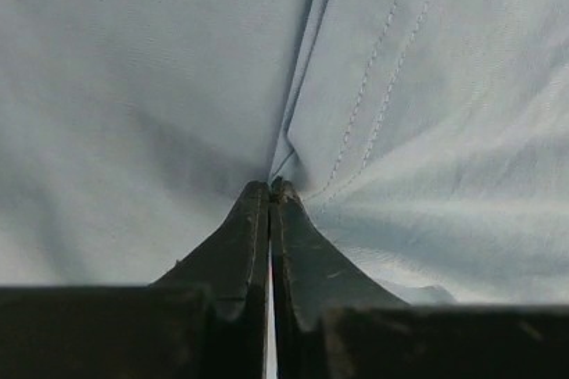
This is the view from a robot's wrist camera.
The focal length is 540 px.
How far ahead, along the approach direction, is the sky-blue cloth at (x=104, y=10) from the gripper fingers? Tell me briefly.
Something like 2.3 cm.

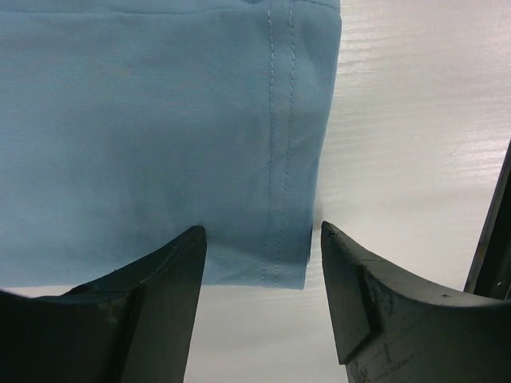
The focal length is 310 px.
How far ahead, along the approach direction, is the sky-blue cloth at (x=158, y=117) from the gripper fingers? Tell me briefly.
Something like 2.1 cm.

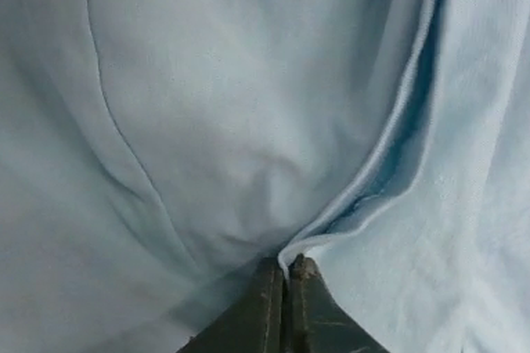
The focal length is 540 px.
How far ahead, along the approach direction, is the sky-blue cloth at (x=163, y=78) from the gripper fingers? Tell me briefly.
Something like 2.2 cm.

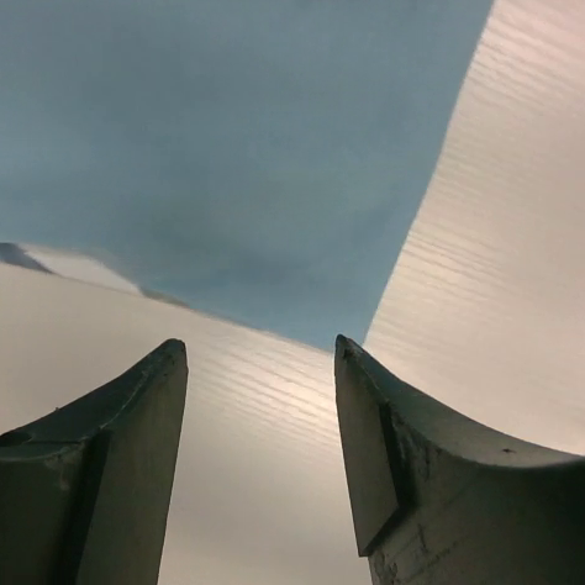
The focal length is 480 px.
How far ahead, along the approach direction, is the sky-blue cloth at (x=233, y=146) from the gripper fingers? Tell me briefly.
Something like 9.6 cm.

